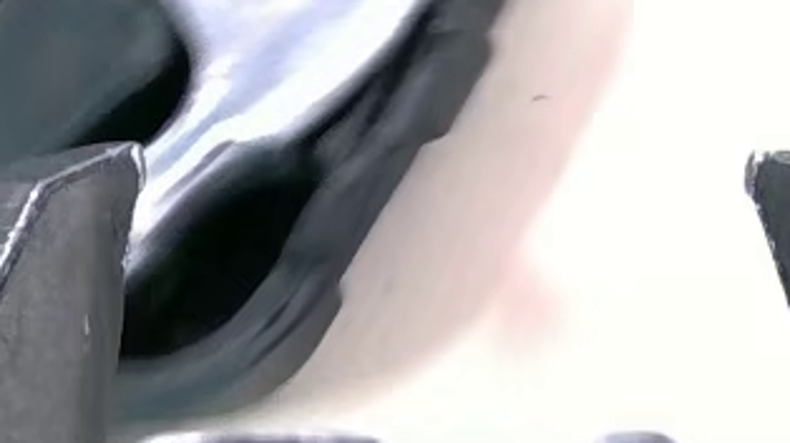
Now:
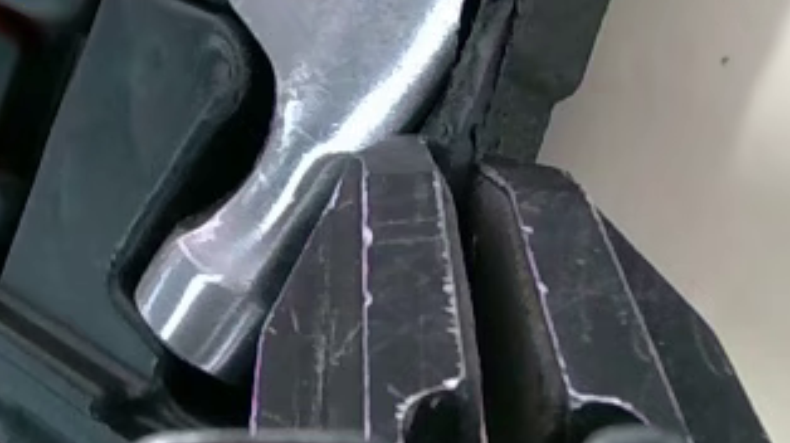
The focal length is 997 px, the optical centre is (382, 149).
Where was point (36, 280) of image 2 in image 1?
out of view
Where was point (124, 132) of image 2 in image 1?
[31, 76]
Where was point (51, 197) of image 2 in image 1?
out of view
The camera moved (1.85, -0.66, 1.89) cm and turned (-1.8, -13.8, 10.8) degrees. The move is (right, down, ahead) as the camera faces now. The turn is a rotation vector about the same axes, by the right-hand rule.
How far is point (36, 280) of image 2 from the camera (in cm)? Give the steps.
Same point in image 1: out of view, so can't triangulate
Estimated depth ≈ 13.9 cm
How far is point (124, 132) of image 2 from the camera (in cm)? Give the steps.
Same point in image 1: (31, 76)
Lens distortion: small
With the camera's turn undone = (31, 76) rotated by (1.8, 13.8, -10.8) degrees = (273, 91)
Disparity in x = 273 - 124 = 149 px
Pixels from centre = 273 - 382 = -109 px
Depth = (focal length × move right - pixels from centre × move ahead) / disparity = (997 × 1.85 - (-109) × 1.89) / 149 = (1844.45 - (-206.01)) / 149 = 2050.46 / 149 = 13.8 cm
